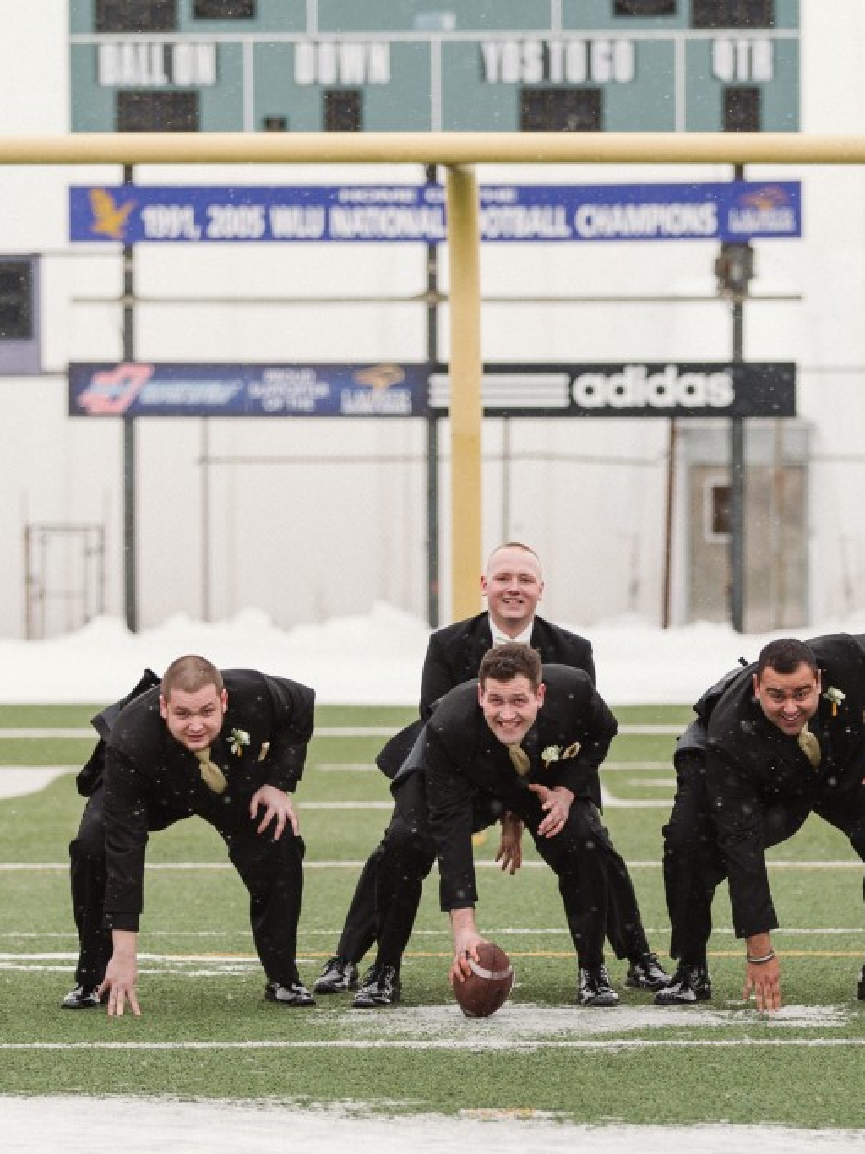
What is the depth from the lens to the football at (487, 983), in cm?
1248.4
